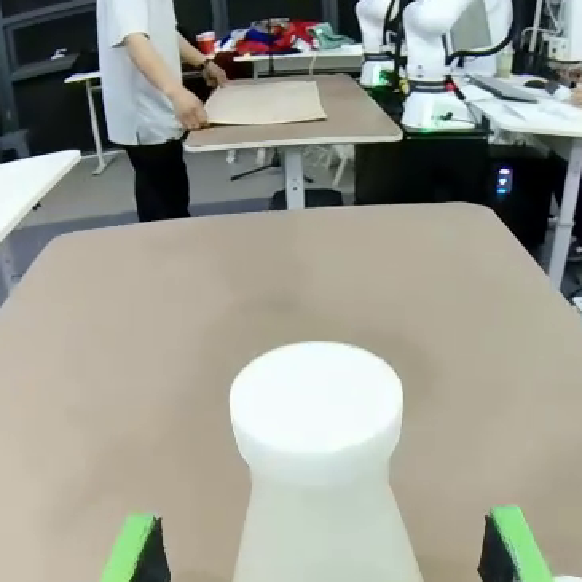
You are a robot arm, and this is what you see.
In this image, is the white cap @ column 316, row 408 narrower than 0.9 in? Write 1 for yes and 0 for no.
0
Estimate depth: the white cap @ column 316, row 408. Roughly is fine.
Approx. 16 cm
